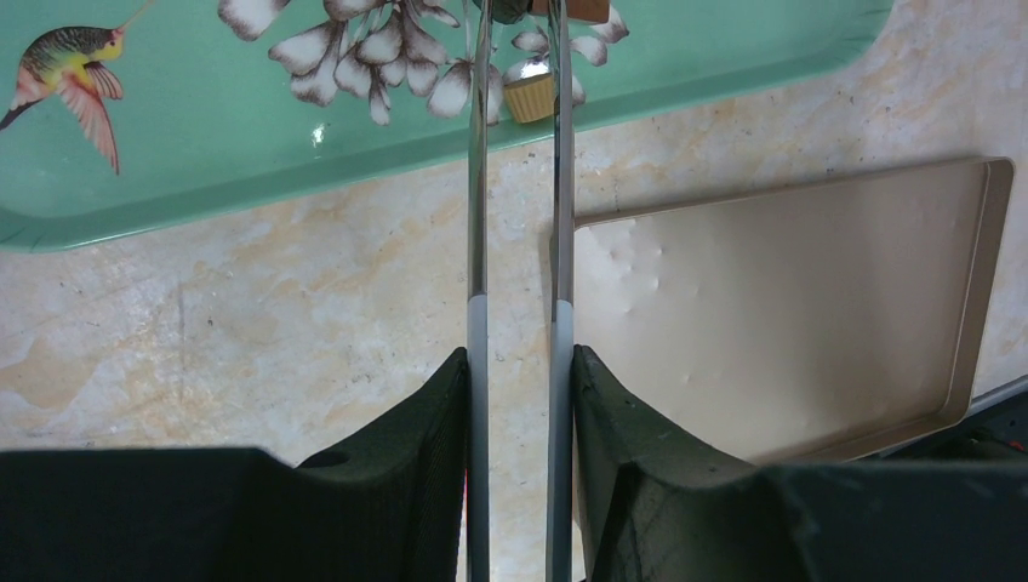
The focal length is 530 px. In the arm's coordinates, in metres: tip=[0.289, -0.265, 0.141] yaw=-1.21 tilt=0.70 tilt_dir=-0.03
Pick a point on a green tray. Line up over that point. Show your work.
Green tray: at (226, 148)
Spot straight below the gripper: (448, 274)
Gap right in the image ≈ -0.093 m
Gap up in the image ≈ 0.061 m
Image right, in the arm's axes = (cos(yaw), sin(yaw)) = (cos(-1.21), sin(-1.21)) = (0.353, -0.936)
Image up, in the arm's axes = (-sin(yaw), cos(yaw)) = (0.936, 0.353)
Move = gap right * image right + gap up * image up = -0.093 * (0.353, -0.936) + 0.061 * (0.936, 0.353) = (0.024, 0.109) m
New position = tip + move = (0.289, -0.265) + (0.024, 0.109) = (0.313, -0.156) m
Length of the move = sqrt(0.024^2 + 0.109^2) = 0.112 m
Lined up before the move (within 0.02 m)? 0.112 >= 0.02, so no
